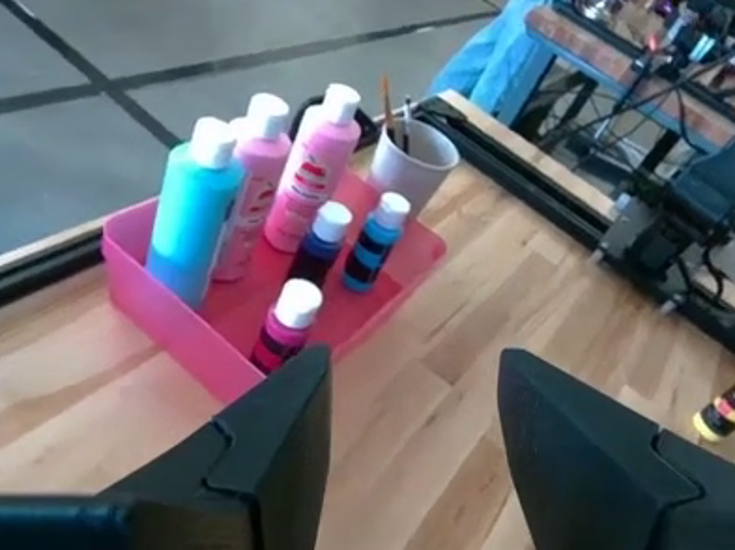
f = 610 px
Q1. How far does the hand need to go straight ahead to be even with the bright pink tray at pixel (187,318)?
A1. 0.28 metres

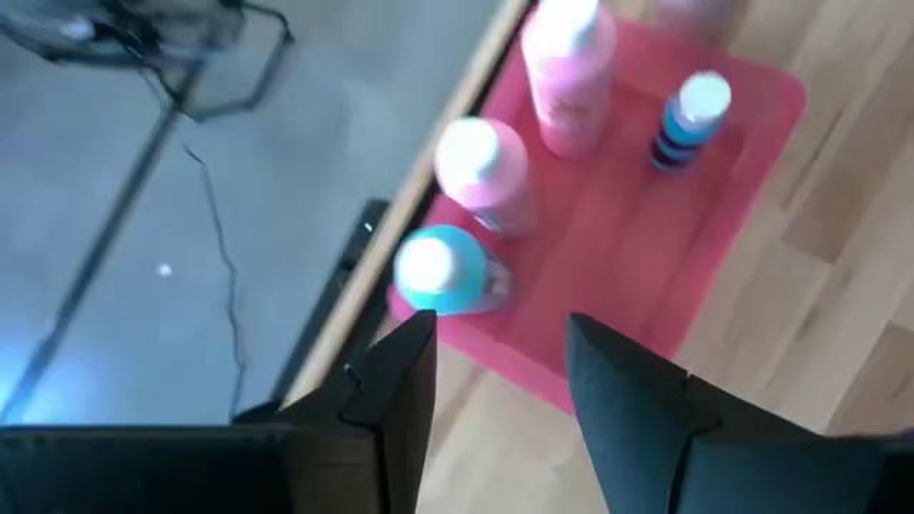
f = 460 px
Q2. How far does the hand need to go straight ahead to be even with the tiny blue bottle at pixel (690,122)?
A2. 0.18 metres

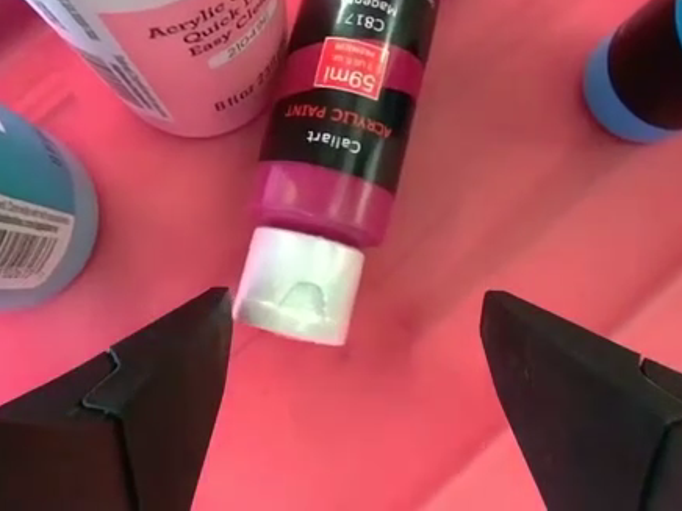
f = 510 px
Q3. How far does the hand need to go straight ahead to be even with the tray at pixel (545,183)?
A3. 0.04 metres

